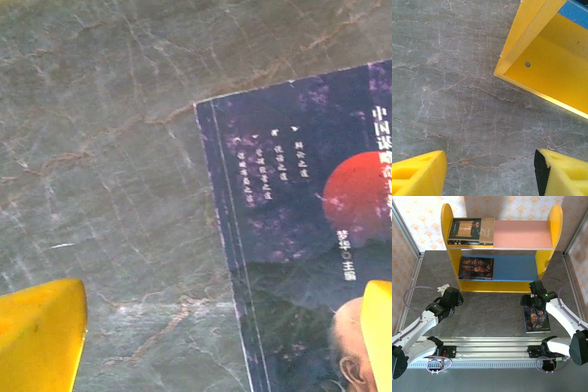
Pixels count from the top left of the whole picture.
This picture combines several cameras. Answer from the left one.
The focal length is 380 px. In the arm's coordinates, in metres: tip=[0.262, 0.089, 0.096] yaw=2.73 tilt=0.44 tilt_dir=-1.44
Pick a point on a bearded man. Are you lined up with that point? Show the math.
Bearded man: at (351, 338)
Going straight down, the gripper lands at: (263, 227)
Offset right in the picture: about 0.037 m
Offset up in the picture: about -0.046 m
Picture right, in the arm's axes = (cos(yaw), sin(yaw)) = (cos(2.73), sin(2.73)) = (-0.916, 0.400)
Picture up, in the arm's axes = (-sin(yaw), cos(yaw)) = (-0.400, -0.916)
Move = offset right * picture right + offset up * picture up = 0.037 * (-0.916, 0.400) + (-0.046) * (-0.400, -0.916) = (-0.015, 0.057) m
New position = tip + move = (0.262, 0.089) + (-0.015, 0.057) = (0.247, 0.146) m
Distance to move = sqrt((-0.015)^2 + 0.057^2) = 0.059 m
Lined up (within 0.02 m)? 0.059 >= 0.02, so no
